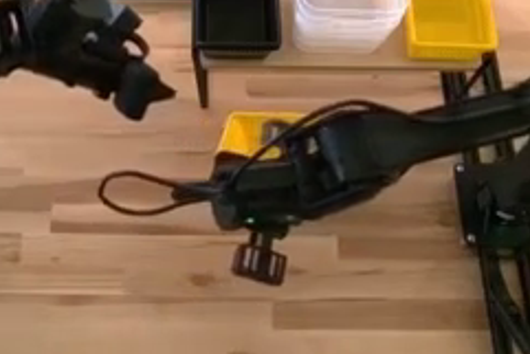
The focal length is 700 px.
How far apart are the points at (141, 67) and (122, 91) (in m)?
0.038
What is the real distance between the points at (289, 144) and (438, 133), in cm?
13.2
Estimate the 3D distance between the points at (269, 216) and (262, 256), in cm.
10.7
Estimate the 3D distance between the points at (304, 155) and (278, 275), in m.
0.163
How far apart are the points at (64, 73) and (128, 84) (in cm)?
7.9
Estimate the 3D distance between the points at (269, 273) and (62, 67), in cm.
32.7
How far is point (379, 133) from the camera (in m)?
0.612
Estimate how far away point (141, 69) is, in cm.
79.5
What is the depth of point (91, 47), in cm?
82.4
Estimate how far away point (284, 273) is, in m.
0.742
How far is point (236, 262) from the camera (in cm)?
73.4
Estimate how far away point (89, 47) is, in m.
0.823
